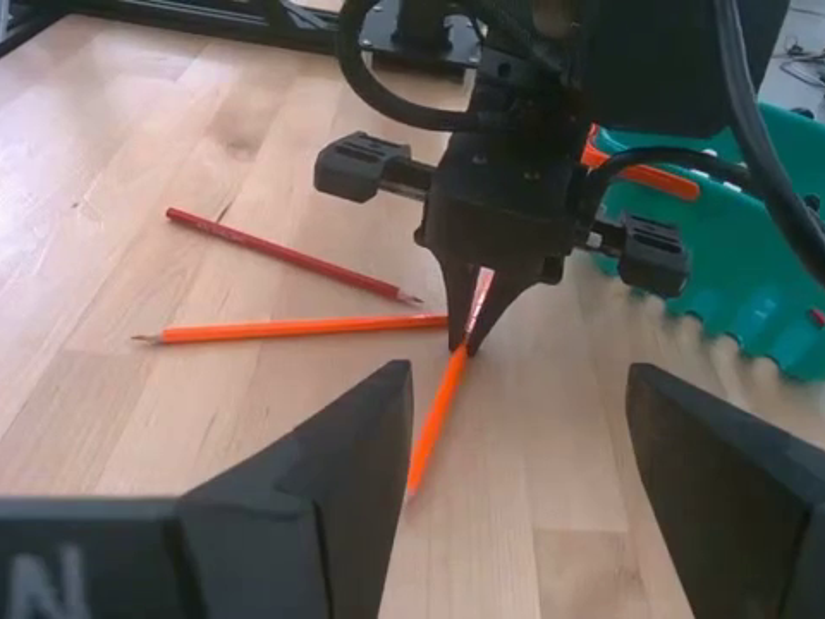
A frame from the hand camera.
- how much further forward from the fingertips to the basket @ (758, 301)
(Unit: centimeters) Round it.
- 21 centimetres
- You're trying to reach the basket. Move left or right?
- right
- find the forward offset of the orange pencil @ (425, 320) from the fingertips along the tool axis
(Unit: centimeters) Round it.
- 21 centimetres
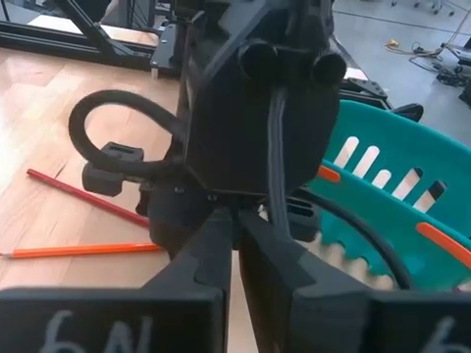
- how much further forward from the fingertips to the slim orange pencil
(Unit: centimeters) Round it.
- 16 centimetres
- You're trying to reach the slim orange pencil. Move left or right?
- left
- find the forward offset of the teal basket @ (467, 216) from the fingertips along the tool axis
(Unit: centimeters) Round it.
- 21 centimetres
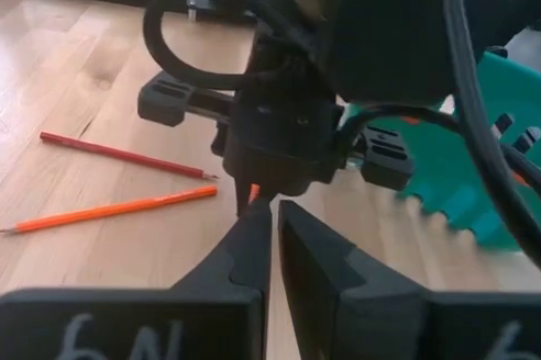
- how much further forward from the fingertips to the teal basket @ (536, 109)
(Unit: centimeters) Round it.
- 24 centimetres
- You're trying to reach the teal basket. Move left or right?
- right
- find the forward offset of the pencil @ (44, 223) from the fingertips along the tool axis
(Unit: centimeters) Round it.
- 15 centimetres
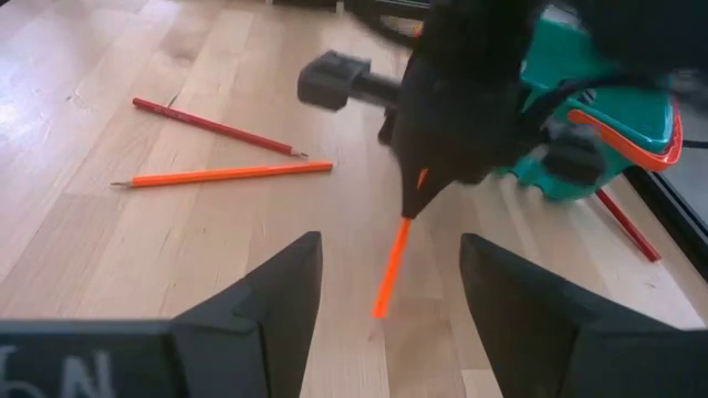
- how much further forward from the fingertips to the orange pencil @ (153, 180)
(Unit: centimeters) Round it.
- 17 centimetres
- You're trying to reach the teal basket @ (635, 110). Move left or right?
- right
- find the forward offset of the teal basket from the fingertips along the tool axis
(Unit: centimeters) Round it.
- 27 centimetres
